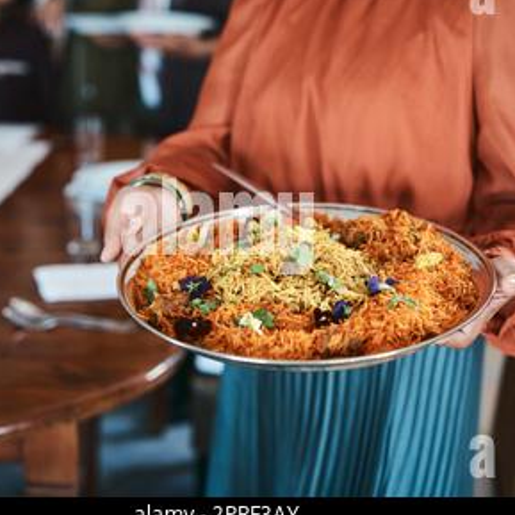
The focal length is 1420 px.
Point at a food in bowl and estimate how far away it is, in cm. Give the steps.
Location: (303, 286)
Edge pixels: (129, 289), (474, 282)
Size in the image = sqrt((474 - 129)**2 + (289 - 282)**2) = 345 px
Real size ~ 33.8 cm
Distance from the camera = focal length * real size / size in the image = 1420 * 33.8 / 345 = 139.1 cm
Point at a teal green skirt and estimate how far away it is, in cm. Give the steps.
Location: (350, 428)
Edge pixels: (214, 446), (478, 414)
Size in the image = sqrt((478 - 214)**2 + (446 - 414)**2) = 266 px
Real size ~ 30.4 cm
Distance from the camera = focal length * real size / size in the image = 1420 * 30.4 / 266 = 162.3 cm
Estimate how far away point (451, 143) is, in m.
1.518
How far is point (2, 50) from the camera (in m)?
4.124
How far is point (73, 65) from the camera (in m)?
4.296
